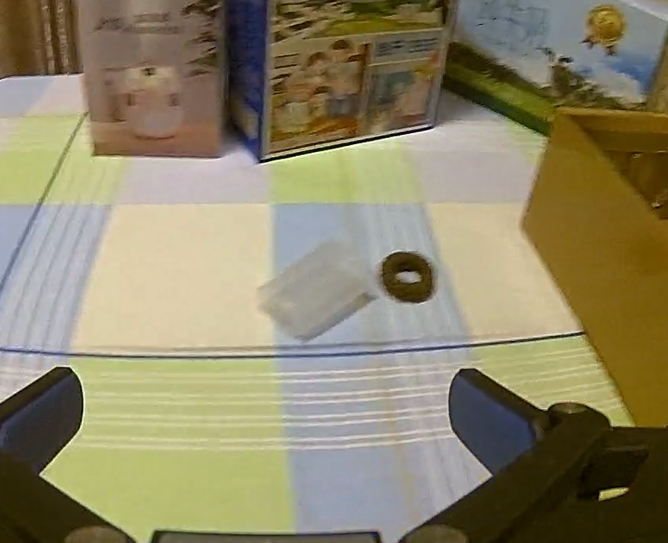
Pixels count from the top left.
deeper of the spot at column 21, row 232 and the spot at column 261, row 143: the spot at column 261, row 143
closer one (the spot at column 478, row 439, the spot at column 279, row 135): the spot at column 478, row 439
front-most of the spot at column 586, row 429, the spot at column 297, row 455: the spot at column 586, row 429
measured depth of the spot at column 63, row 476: 0.309 m
